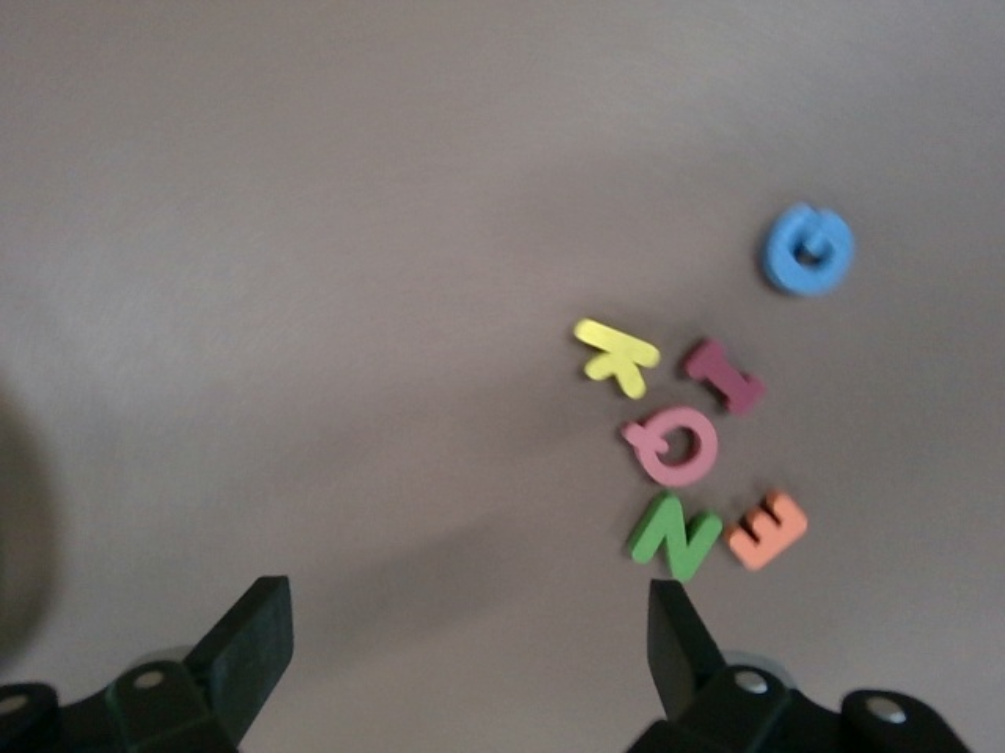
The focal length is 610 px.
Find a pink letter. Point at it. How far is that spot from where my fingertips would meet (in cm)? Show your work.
Where the fingertips would meet: at (469, 613), depth ≈ 16.4 cm
Pink letter: at (647, 438), depth ≈ 24.3 cm
Forward = object depth - fingertip depth = 24.3 - 16.4 = 7.9 cm
Right of the fingertips ≈ 6.6 cm
Down from the fingertips ≈ -4.0 cm
Distance = √(forward² + right² + down²) = √(7.9² + 6.6² + (-4.0)²) = 11.0 cm
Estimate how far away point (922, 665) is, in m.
0.286
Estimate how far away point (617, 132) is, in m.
0.225
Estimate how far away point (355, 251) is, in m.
0.228
